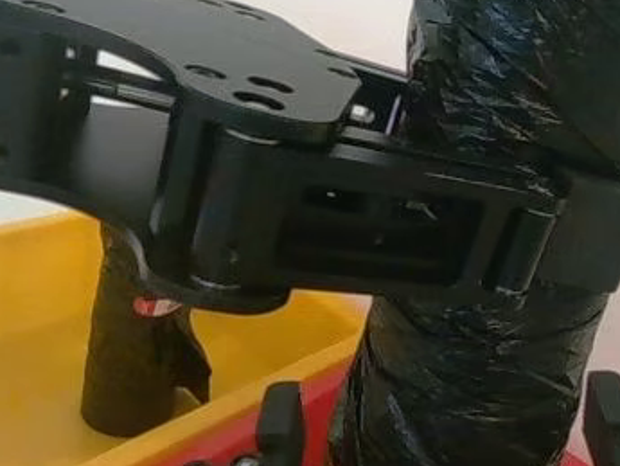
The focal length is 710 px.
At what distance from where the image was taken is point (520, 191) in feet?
0.350

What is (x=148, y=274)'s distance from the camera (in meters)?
0.100

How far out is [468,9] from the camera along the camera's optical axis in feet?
0.343

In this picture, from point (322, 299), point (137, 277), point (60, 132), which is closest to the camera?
point (60, 132)

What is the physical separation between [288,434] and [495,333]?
0.054m

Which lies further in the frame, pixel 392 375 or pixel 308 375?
pixel 308 375

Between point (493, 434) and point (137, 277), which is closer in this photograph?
point (493, 434)

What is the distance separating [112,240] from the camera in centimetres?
30.9

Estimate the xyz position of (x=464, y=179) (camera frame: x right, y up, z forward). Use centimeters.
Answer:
(2.3, 0.8, 10.5)

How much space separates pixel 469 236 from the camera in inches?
4.30

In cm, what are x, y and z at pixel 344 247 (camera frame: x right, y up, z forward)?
(0.5, -0.2, 10.6)

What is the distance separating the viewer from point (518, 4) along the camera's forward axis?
9.9 centimetres

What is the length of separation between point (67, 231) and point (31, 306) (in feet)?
0.155

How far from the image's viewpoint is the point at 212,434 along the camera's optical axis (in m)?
0.294

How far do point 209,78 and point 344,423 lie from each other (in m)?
0.085

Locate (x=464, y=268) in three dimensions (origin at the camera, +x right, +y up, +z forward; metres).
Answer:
(0.025, -0.006, 0.110)

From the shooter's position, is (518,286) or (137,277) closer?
(518,286)

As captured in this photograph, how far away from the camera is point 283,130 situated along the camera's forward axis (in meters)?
0.091

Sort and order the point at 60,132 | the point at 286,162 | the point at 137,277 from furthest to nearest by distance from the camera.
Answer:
the point at 137,277
the point at 60,132
the point at 286,162

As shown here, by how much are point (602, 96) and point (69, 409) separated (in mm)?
340

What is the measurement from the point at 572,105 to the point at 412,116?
0.091 ft

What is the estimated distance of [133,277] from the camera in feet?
1.044

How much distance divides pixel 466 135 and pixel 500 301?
2.8 cm
